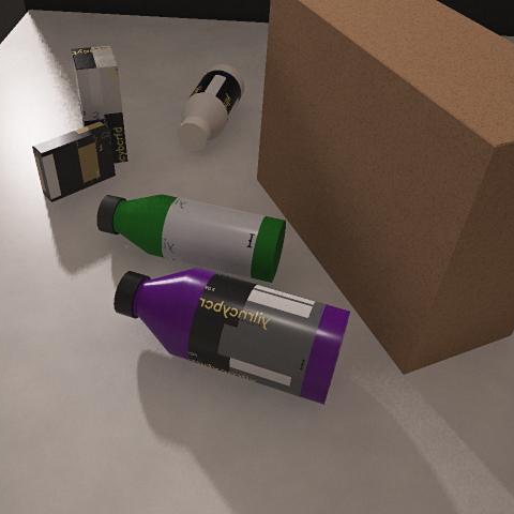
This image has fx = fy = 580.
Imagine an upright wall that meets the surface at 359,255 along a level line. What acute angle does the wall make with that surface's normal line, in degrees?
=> 90 deg
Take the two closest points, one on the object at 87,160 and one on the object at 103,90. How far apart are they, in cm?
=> 0.6 cm
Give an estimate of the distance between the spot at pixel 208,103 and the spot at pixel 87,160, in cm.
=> 13.3 cm
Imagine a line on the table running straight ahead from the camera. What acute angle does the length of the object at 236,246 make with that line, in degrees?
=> 79 deg
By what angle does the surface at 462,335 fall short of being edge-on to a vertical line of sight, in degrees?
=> 0 deg
